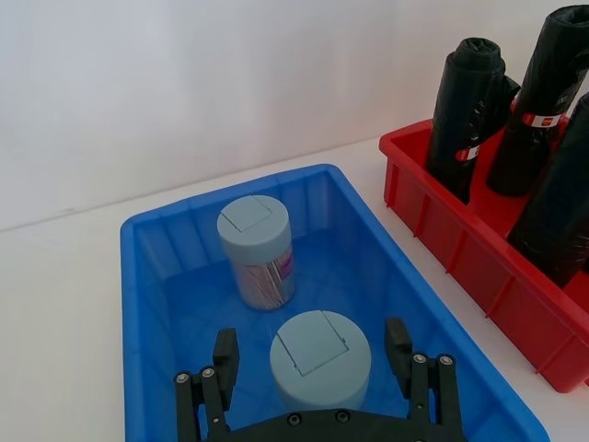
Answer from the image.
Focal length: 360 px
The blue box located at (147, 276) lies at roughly 26 centimetres from the camera.
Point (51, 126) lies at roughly 31 centimetres from the camera.
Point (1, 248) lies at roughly 34 centimetres from the camera.
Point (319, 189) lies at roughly 31 centimetres from the camera.
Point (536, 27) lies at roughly 43 centimetres from the camera.
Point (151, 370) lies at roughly 20 centimetres from the camera.
